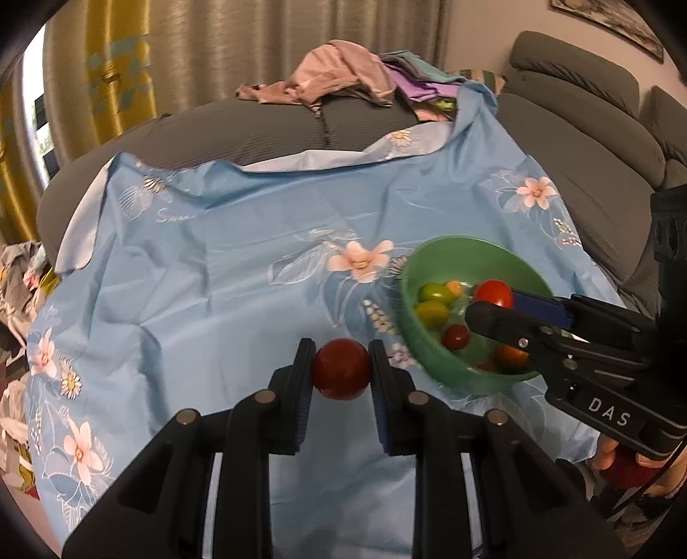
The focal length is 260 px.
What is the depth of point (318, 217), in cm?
45.9
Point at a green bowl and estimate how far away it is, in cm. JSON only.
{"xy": [451, 257], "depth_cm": 33.5}
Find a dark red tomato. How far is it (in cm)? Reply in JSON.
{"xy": [342, 368], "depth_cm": 10.2}
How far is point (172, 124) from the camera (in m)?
0.412
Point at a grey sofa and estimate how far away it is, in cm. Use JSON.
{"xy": [266, 128], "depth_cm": 49.5}
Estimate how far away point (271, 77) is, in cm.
72.9
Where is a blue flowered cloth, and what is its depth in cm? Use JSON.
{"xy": [241, 275], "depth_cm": 32.9}
